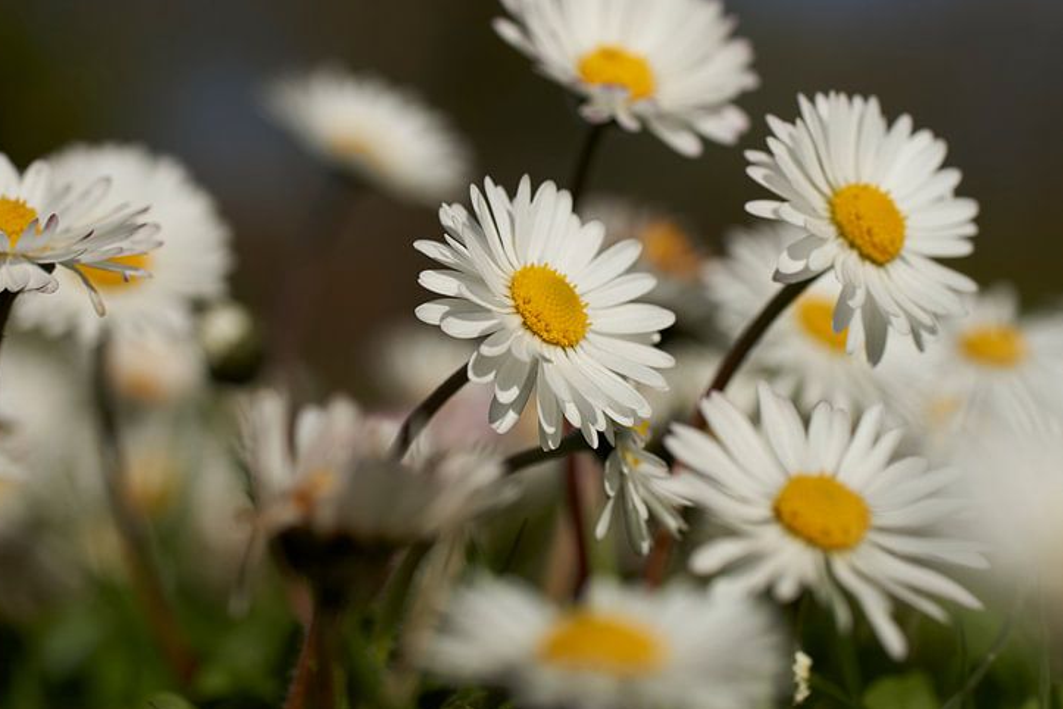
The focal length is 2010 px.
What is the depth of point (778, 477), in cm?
13.2
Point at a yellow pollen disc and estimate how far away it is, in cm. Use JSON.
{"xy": [602, 646], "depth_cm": 11.4}
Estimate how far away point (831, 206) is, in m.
0.14
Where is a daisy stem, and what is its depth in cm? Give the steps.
Position in the image: (135, 525)
Edge pixels: (100, 337), (183, 681)
Size in pixels = √((183 − 100)² + (681 − 337)²) = 354 px
True size ≈ 3.3 cm
Distance from the camera = focal length × true size / size in pixels = 2010 × 3.3 / 354 = 18.7 cm
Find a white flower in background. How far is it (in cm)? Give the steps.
Position in the image: (821, 512)
Edge pixels: (671, 433), (976, 600)
Size in pixels = √((976 − 671)² + (600 − 433)²) = 348 px
True size ≈ 2.3 cm
Distance from the camera = focal length × true size / size in pixels = 2010 × 2.3 / 348 = 13.3 cm
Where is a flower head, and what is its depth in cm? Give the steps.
Position in the image: (866, 216)
Edge pixels: (802, 99), (934, 331)
Size in pixels = √((934 − 802)² + (331 − 99)²) = 267 px
True size ≈ 1.9 cm
Distance from the camera = focal length × true size / size in pixels = 2010 × 1.9 / 267 = 14.3 cm
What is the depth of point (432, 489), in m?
0.12
